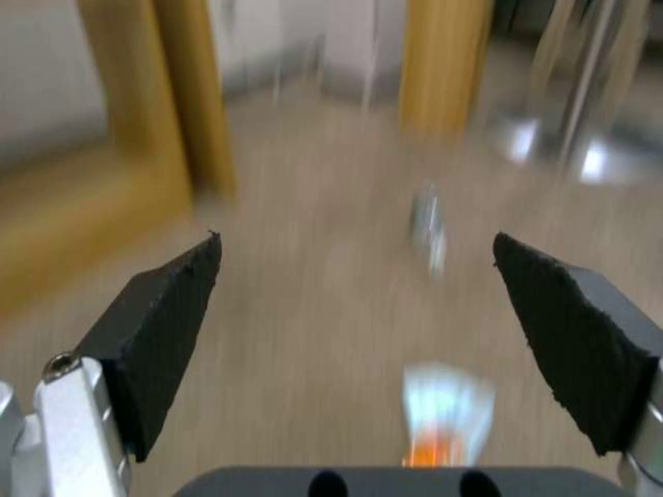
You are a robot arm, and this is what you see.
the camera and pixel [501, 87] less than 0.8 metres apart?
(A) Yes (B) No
B
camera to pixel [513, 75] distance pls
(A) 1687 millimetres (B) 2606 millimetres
A
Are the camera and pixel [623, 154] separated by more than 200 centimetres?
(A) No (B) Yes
A
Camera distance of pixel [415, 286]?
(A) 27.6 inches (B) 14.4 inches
A
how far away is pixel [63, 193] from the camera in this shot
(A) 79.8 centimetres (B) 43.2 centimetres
A
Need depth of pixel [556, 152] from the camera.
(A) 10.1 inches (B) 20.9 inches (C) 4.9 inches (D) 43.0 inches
D
